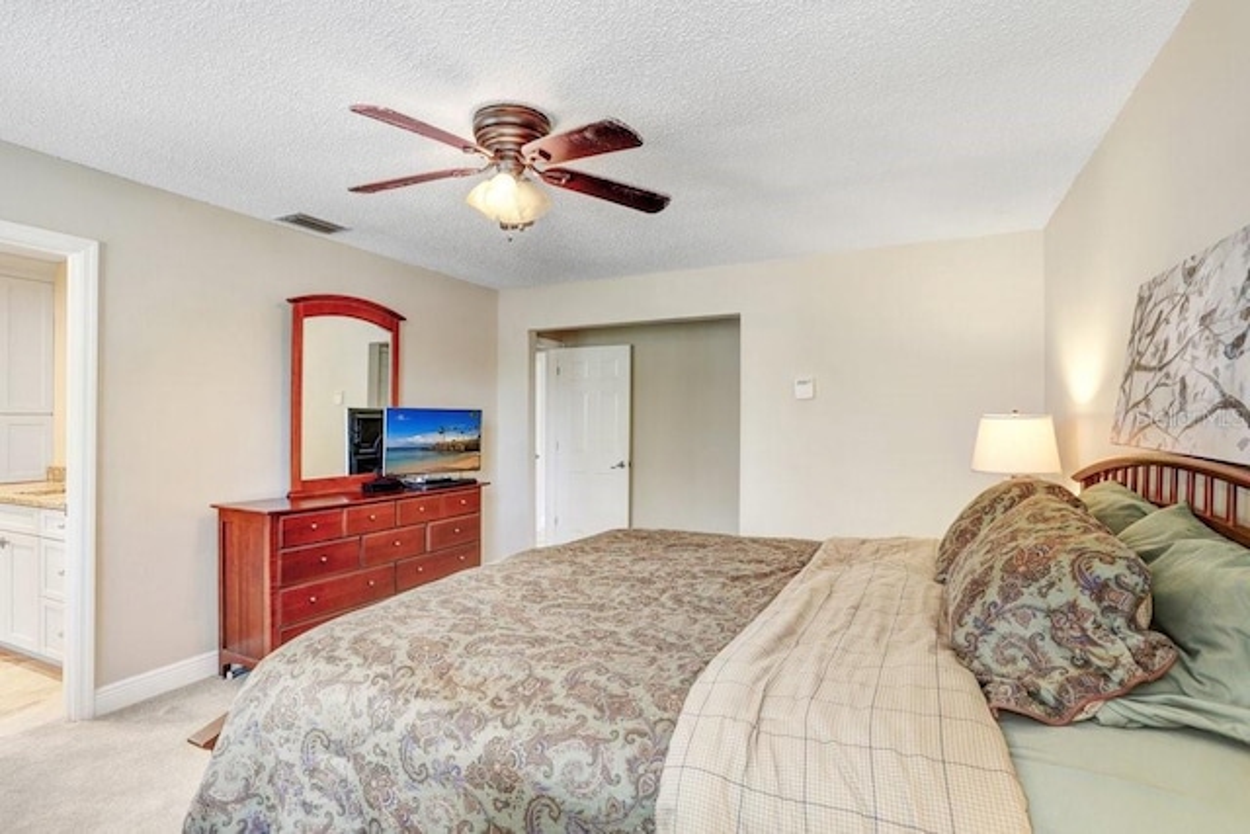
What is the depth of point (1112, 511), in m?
1.761
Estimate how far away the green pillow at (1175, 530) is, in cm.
145.1
